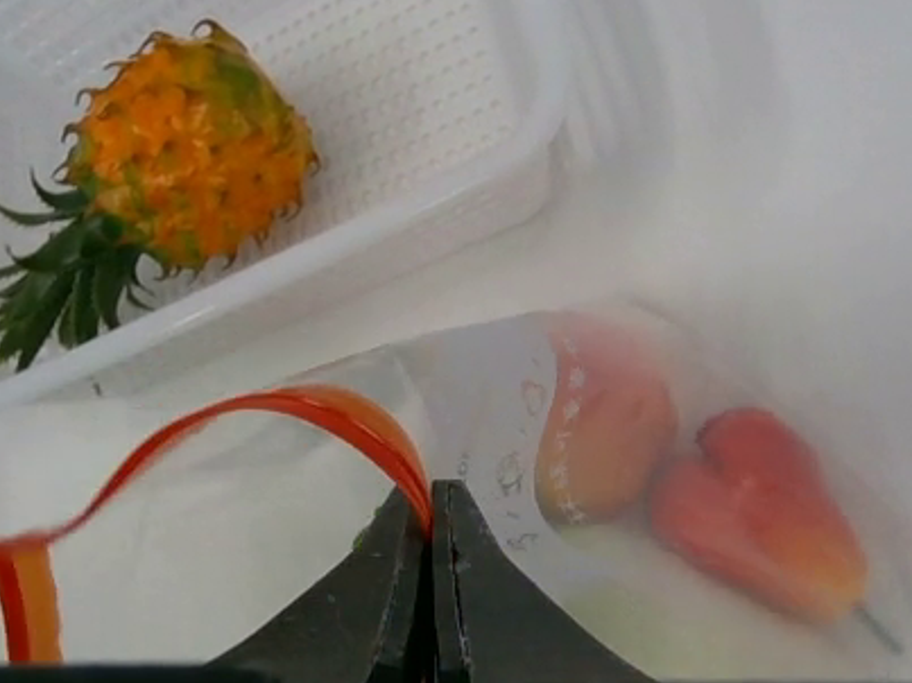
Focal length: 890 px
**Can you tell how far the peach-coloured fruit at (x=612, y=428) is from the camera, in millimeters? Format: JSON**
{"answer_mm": 354}

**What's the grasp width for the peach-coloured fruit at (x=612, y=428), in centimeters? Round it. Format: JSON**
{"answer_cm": 5}

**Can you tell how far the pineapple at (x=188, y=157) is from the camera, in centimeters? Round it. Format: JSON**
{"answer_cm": 39}

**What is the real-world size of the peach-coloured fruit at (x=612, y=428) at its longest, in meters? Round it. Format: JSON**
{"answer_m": 0.08}

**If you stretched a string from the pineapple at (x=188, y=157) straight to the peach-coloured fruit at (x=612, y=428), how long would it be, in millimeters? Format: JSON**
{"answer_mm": 215}

